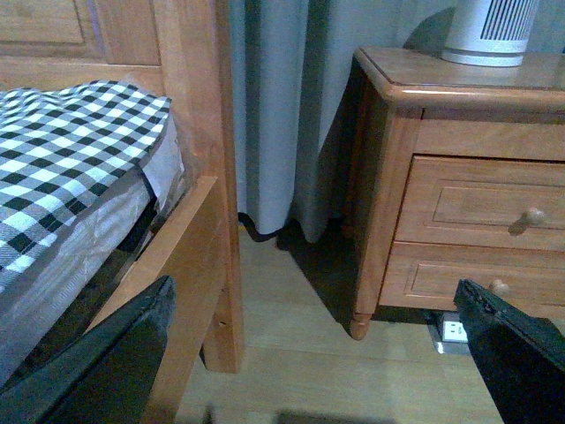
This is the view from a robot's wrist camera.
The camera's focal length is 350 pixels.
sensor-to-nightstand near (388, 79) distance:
43.2 cm
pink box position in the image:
no pink box in this image
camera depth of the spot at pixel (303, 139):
84.4 cm
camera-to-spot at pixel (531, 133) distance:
43.5 cm
